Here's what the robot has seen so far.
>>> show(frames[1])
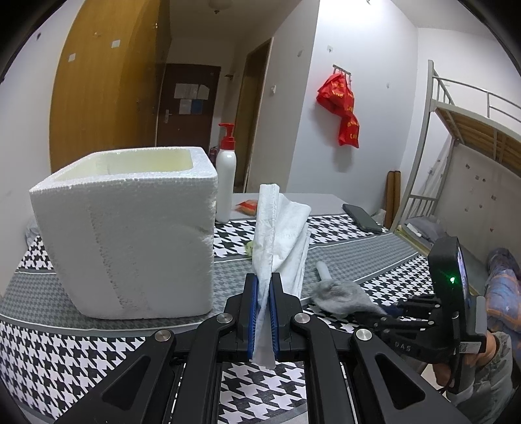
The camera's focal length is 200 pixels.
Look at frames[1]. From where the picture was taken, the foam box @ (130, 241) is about 5.4 in away.
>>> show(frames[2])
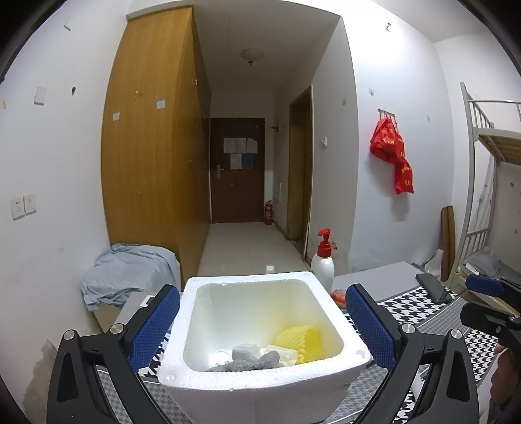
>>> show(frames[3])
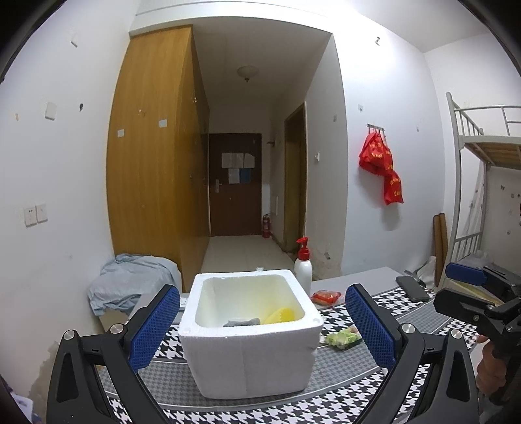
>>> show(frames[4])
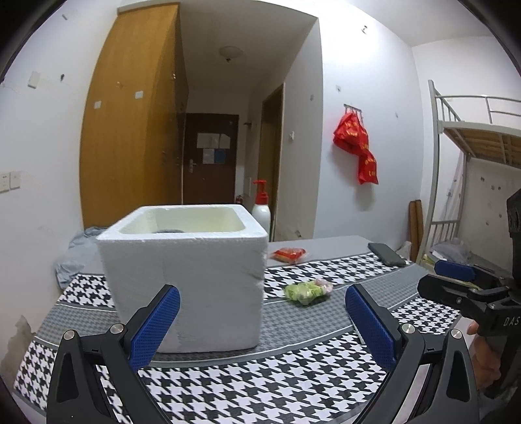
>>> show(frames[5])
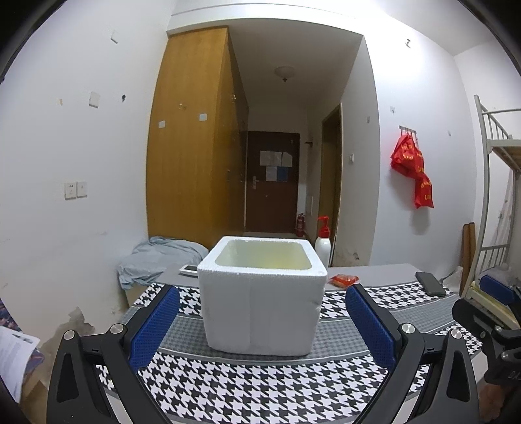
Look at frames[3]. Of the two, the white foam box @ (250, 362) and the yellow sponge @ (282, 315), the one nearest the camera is the white foam box.
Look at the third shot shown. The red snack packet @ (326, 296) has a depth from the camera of 20.4 in.
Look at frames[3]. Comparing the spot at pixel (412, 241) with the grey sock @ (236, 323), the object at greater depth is the spot at pixel (412, 241).
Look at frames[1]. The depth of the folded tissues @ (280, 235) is 5.6 in.
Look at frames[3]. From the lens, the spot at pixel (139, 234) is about 51.7 in away.
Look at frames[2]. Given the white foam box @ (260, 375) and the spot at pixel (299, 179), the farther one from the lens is the spot at pixel (299, 179).
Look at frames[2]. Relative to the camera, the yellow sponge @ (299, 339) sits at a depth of 8.0 in.
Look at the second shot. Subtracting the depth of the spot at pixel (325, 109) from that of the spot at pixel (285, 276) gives -52.3 in.
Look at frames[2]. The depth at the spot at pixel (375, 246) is 58.3 in.
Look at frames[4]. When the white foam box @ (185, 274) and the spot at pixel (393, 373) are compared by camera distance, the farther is the white foam box @ (185, 274).
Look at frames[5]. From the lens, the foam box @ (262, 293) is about 10.2 in away.
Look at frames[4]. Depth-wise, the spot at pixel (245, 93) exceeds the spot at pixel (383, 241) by 60.8 in.
